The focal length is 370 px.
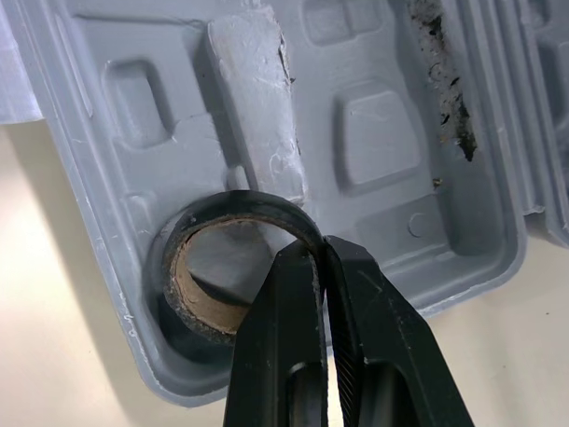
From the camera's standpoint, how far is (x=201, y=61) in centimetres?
9.4

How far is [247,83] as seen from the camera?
0.092 m

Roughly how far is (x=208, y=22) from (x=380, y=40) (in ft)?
0.163

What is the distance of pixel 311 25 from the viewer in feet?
0.340

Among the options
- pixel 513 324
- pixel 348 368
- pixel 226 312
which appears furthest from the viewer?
pixel 513 324

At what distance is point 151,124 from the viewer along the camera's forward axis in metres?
0.093

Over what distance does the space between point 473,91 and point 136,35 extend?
3.71 inches

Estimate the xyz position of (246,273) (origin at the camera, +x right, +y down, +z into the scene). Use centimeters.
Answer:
(-1.0, 1.6, 9.8)

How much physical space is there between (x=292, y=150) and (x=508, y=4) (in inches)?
2.97

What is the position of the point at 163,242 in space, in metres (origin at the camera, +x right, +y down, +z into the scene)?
(-0.030, 0.007, 0.090)

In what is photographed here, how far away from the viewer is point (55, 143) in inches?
3.04

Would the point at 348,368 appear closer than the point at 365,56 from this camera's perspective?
Yes

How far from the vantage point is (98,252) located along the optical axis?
0.080m

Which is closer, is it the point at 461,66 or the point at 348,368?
the point at 348,368

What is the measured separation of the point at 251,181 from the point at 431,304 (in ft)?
0.201

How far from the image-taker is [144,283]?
0.283 feet

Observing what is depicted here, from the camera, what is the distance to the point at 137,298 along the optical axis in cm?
8.4

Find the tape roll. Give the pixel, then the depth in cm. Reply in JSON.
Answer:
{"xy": [233, 204], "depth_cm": 8.8}
